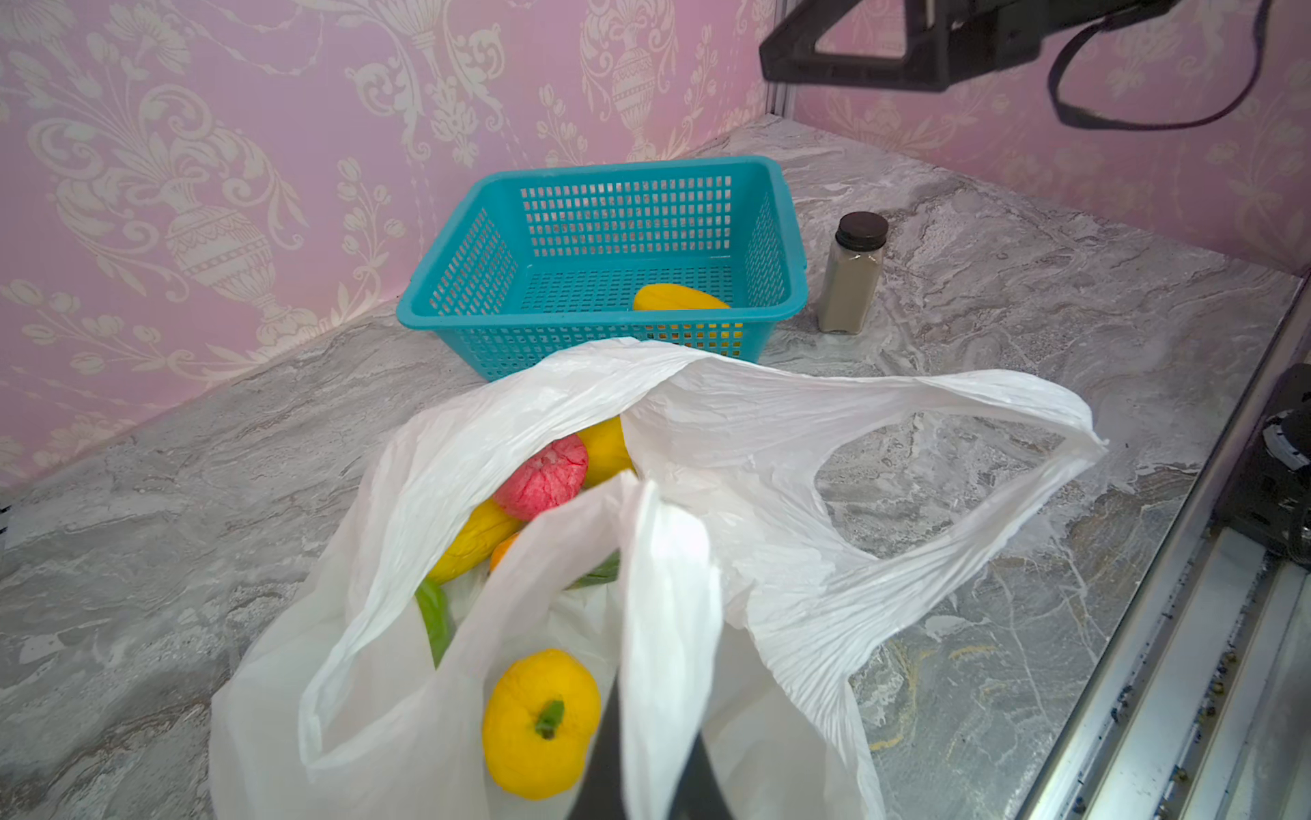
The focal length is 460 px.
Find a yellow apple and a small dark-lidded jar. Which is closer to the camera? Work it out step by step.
Yellow apple: at (540, 716), depth ~ 24.4 cm
Small dark-lidded jar: at (851, 277), depth ~ 43.0 cm
Depths: 24.4 < 43.0
Answer: yellow apple
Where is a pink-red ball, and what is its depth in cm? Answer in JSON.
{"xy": [543, 477], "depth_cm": 32.6}
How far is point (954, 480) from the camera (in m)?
0.369
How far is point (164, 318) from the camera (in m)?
0.488
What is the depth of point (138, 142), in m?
0.415
